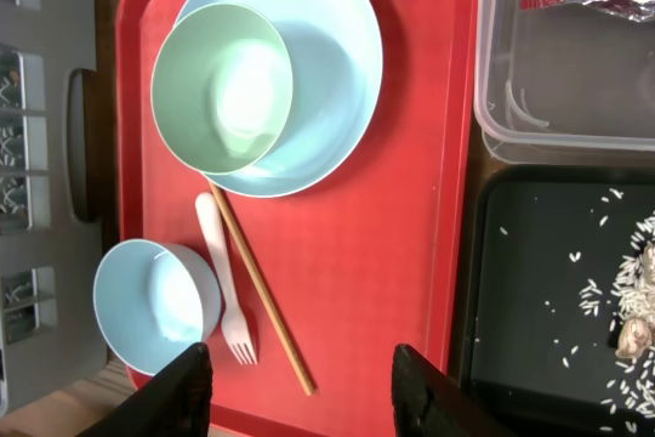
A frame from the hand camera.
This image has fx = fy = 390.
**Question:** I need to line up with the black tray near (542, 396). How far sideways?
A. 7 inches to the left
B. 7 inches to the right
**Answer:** B. 7 inches to the right

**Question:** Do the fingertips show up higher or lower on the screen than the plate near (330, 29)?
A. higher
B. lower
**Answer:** B. lower

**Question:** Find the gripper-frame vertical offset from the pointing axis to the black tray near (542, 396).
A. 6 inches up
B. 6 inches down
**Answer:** B. 6 inches down

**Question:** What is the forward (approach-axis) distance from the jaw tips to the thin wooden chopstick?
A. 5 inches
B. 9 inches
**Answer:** B. 9 inches

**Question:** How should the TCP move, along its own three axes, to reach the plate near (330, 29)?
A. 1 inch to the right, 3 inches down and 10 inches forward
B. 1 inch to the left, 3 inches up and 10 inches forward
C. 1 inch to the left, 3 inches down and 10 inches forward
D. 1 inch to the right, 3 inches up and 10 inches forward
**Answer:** D. 1 inch to the right, 3 inches up and 10 inches forward

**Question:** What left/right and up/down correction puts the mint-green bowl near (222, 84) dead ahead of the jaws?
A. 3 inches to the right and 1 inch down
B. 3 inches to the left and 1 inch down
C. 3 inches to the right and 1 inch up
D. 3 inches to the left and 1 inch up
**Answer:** D. 3 inches to the left and 1 inch up

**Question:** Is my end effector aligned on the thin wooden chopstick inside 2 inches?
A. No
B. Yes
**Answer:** A. No

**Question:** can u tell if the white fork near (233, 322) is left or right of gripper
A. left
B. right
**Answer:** A. left

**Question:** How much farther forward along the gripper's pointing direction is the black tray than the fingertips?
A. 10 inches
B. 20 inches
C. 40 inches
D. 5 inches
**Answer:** D. 5 inches

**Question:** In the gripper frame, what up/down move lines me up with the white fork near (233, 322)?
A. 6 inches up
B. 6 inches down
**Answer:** B. 6 inches down

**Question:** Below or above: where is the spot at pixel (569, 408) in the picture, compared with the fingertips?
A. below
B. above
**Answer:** A. below

